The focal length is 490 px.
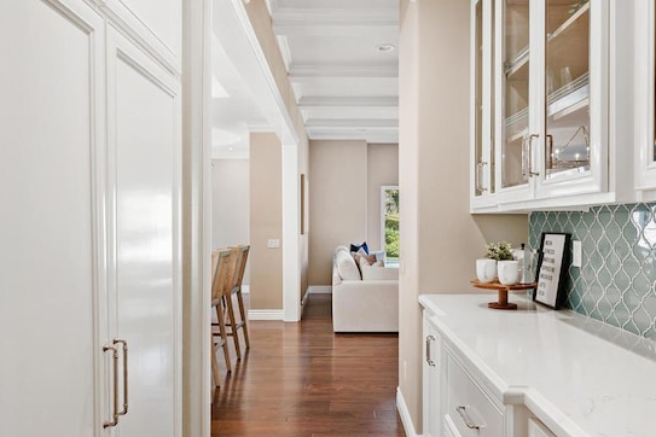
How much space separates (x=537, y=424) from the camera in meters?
1.13

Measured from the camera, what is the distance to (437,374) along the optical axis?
7.00 feet

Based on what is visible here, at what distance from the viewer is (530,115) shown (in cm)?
180

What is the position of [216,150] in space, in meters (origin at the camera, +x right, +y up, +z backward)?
(-2.10, 1.29, -9.23)

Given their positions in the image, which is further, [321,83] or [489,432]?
[321,83]

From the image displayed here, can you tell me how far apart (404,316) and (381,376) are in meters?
1.16

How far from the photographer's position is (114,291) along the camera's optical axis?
1.19 m

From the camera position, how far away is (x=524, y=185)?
1868mm

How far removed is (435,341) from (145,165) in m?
1.48

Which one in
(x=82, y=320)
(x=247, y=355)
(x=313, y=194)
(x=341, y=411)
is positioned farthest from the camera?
(x=313, y=194)

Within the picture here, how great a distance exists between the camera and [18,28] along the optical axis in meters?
0.85

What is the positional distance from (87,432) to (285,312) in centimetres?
535

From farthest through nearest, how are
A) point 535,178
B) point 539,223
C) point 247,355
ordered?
point 247,355, point 539,223, point 535,178

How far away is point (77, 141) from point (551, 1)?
5.10 feet

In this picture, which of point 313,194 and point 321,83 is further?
point 313,194

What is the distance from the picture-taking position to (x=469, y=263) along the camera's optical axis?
2.65 m

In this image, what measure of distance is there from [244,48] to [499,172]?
5.75 feet

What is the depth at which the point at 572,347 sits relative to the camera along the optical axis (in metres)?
1.54

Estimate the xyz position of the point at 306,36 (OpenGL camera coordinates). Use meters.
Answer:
(-0.19, 1.58, -4.28)

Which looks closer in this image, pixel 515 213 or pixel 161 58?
pixel 161 58

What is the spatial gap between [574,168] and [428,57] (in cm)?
137

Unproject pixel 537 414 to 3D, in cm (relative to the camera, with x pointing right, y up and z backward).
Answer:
(48, -45, -109)

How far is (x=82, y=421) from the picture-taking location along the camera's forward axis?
104 centimetres
